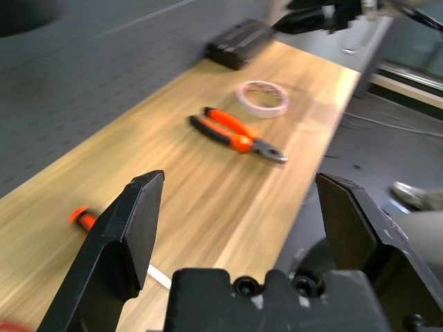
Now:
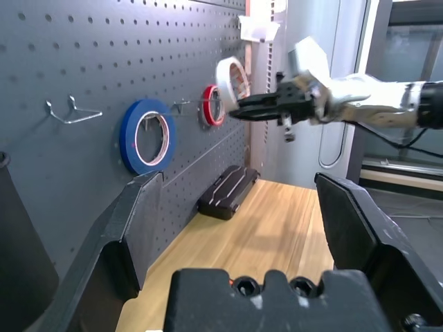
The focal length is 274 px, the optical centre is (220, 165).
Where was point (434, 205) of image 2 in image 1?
[432, 123]
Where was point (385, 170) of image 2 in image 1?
[400, 79]
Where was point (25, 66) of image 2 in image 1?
out of view
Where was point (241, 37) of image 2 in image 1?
out of view
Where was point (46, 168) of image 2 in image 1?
out of view
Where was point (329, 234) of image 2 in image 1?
on the gripper
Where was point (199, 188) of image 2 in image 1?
[212, 29]
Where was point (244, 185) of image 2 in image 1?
[260, 41]
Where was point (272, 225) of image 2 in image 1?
[282, 84]
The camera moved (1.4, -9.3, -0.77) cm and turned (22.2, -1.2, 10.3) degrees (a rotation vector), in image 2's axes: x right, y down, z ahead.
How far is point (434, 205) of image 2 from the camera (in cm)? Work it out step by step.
In image 1: (432, 123)
Lens distortion: too large to triangulate
Estimated depth ~ 157.1 cm
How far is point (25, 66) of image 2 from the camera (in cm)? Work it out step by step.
In image 1: out of view, so can't triangulate
Estimated depth ~ 24.5 cm
